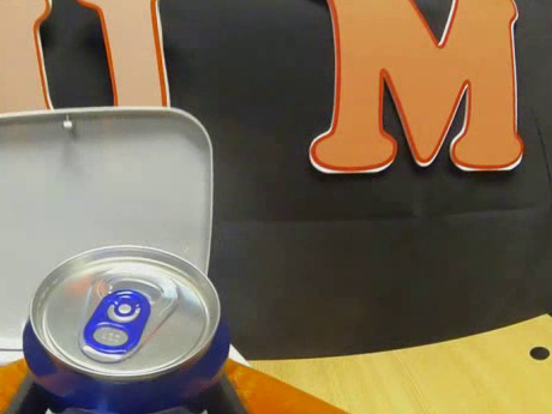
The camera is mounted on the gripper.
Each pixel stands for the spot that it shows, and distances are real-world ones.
> Can you estimate how far point (9, 388) is from point (229, 231)?
17.8 inches.
> need distance point (53, 365) to point (231, 246)
18.2 inches.
> Estimate depth: point (9, 388).
3.5 inches.
